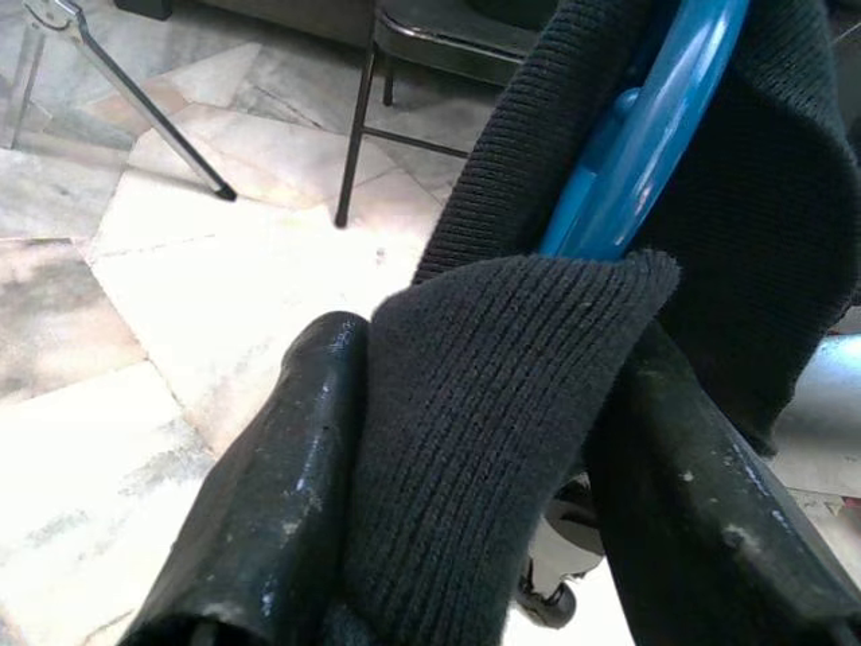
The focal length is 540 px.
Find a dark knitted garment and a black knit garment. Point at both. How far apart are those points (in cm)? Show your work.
Dark knitted garment: at (755, 214), depth ≈ 9.3 cm
Black knit garment: at (498, 357), depth ≈ 6.3 cm
Gap across the image ≈ 5.4 cm
Depth gap = 9.3 - 6.3 = 3.0 cm
Distance = √(gap across the image² + depth gap²) = √(5.4² + 3.0²) = 6.2 cm
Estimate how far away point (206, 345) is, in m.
0.844
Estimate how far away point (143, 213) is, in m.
0.958
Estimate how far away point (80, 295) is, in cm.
84.9
